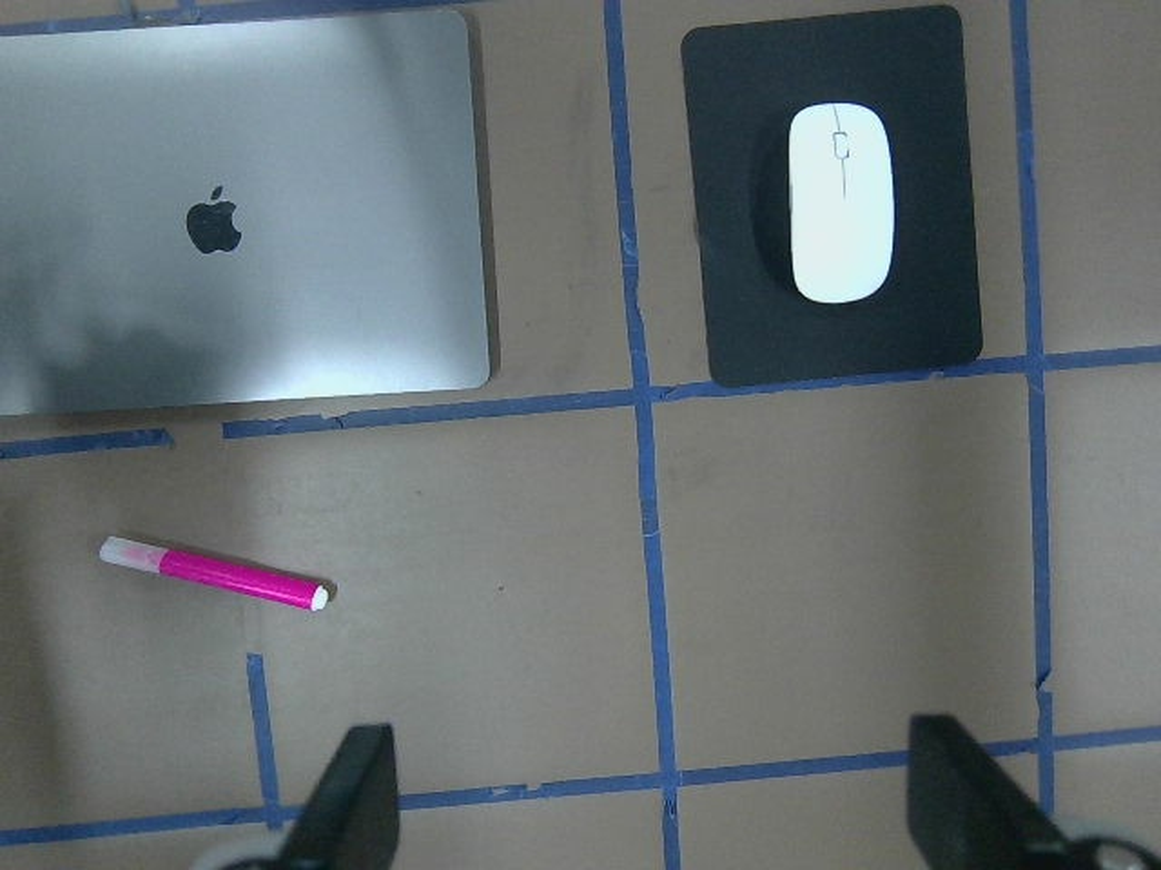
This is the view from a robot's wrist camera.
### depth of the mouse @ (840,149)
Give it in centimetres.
The camera is 47.2 cm from the mouse @ (840,149).

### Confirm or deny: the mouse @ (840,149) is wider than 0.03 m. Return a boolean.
True

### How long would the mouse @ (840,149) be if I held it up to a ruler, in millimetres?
close to 111 mm

